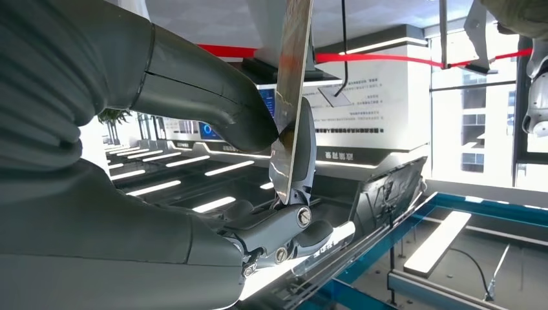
(1) The spot at (397, 115) is how far from the camera in feet?
Solution: 16.5
(2) Less than 40 ft from the camera: is that where the spot at (476, 92) is?
Solution: Yes
(3) What's the distance to the spot at (444, 160) from the camera position in feet?
Solution: 18.0
(4) So how far away from us is the spot at (498, 112) in this picture in feet?
Solution: 15.8
(5) What distance separates the spot at (386, 135) from the camera in feet?
Solution: 17.2
(6) Find the distance between the spot at (424, 147) and the camera. Report lengths in feet.
Solution: 17.7
(7) Need depth of the spot at (464, 124) from the camera. Report lengths in feet.
Solution: 17.0
